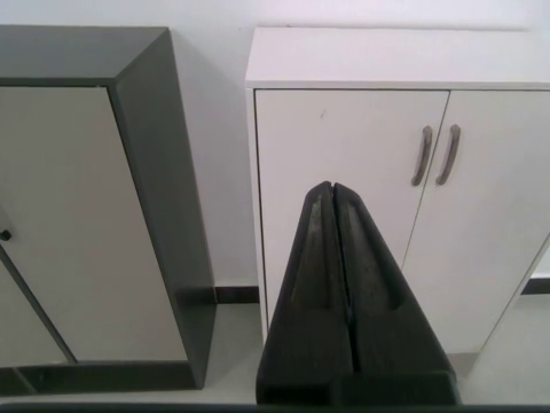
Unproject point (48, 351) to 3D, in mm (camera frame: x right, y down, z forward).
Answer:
(-453, 291, 796)

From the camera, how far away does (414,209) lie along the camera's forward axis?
56.0 cm

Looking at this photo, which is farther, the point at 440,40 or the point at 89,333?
the point at 89,333

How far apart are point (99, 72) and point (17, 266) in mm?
374

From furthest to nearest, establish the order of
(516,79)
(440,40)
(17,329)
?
(17,329) → (440,40) → (516,79)

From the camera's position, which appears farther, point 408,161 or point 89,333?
point 89,333

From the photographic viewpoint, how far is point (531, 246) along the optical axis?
59.6 centimetres

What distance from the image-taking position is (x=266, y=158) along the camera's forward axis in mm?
510

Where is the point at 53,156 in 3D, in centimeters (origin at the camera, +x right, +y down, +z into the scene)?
(-28.6, -6.4, 51.7)

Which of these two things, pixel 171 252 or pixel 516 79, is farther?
pixel 171 252

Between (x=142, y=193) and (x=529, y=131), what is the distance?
52.7cm

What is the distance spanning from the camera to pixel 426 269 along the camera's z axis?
639 mm

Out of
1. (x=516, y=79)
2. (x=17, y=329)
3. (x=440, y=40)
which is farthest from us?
(x=17, y=329)

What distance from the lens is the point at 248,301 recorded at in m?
1.088

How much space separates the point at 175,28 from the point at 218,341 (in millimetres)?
741

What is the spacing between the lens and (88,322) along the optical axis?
2.416ft

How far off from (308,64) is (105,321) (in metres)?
0.588

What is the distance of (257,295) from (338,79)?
74.5 centimetres

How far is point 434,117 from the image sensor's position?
0.470 m

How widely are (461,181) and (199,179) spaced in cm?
53.6

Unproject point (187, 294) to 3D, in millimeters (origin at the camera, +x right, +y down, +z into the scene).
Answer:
(-174, 175, 774)

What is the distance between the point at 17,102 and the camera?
1.557 feet

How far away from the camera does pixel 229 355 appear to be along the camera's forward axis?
0.986m
